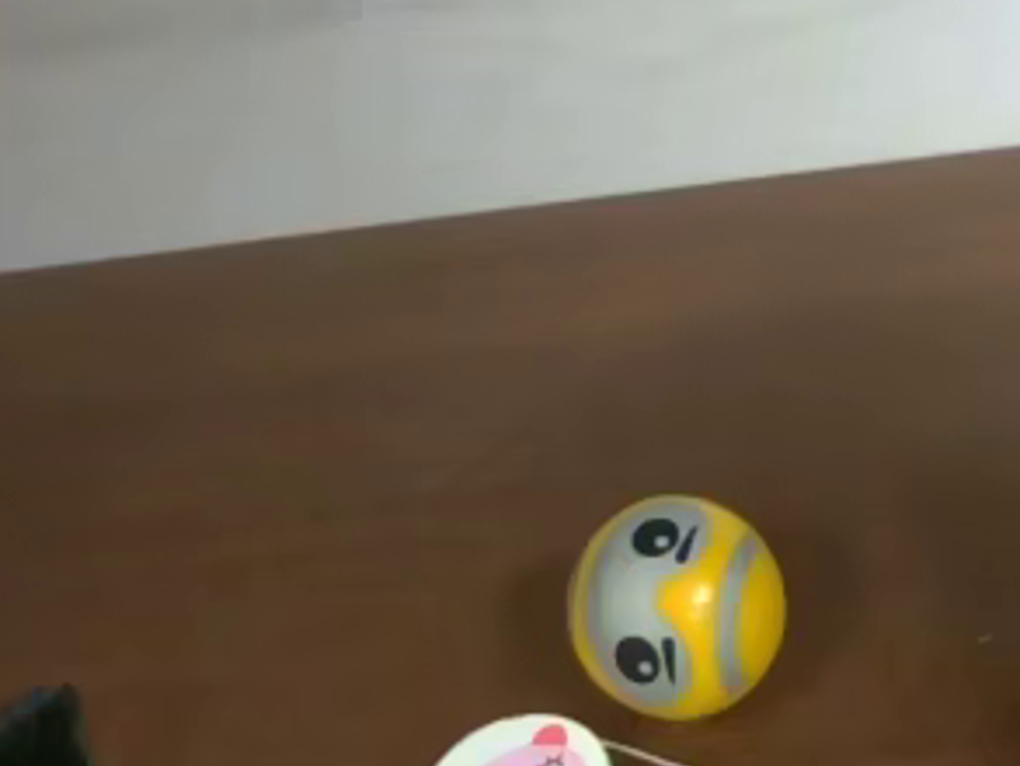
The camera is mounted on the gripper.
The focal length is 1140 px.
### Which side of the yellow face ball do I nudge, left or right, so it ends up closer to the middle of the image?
right

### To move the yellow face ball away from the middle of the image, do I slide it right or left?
right

